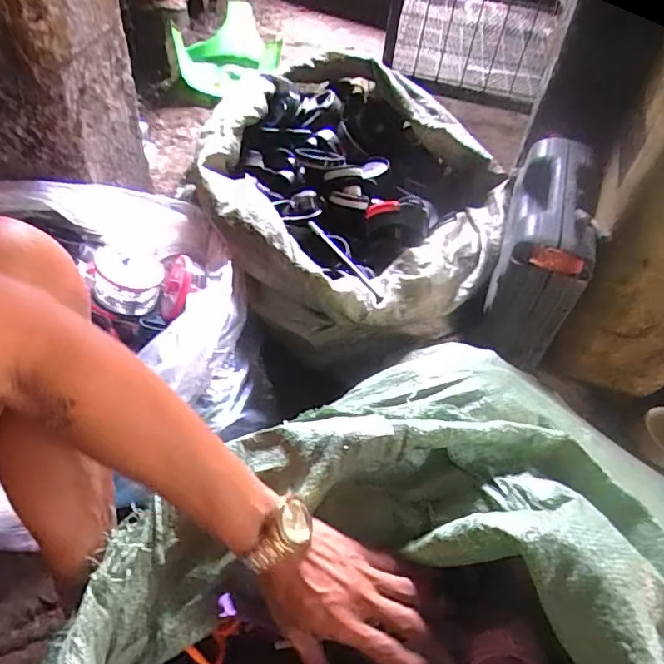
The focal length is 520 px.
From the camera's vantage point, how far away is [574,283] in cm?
72.3

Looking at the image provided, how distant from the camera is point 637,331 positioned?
0.778 m

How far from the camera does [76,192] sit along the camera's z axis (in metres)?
0.791

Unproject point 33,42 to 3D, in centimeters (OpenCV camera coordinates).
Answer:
(-40.8, -39.7, 70.9)

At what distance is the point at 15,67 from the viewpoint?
2.407 ft

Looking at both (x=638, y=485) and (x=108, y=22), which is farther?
(x=108, y=22)

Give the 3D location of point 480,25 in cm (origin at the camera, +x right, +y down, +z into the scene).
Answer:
(33.3, -68.7, 116.1)

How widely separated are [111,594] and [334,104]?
930 millimetres

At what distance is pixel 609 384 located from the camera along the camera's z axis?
34.85 inches

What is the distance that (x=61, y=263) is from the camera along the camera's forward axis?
42.6 centimetres

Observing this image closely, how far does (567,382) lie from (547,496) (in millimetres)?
524

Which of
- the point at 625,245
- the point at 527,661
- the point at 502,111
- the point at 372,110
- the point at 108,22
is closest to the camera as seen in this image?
the point at 527,661

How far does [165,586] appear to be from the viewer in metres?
0.520

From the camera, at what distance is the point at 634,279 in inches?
28.45

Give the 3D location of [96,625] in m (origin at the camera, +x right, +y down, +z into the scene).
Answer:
(-0.207, 0.258, 0.457)

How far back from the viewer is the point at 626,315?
767mm

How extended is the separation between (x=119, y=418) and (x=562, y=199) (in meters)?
0.700

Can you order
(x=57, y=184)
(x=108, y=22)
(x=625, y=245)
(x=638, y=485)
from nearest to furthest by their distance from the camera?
(x=638, y=485), (x=625, y=245), (x=57, y=184), (x=108, y=22)

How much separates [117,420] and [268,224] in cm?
47.6

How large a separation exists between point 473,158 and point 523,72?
0.378 m

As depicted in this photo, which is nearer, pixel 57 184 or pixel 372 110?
pixel 57 184

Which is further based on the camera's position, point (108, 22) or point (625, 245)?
point (108, 22)

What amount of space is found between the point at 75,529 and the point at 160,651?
5.78 inches
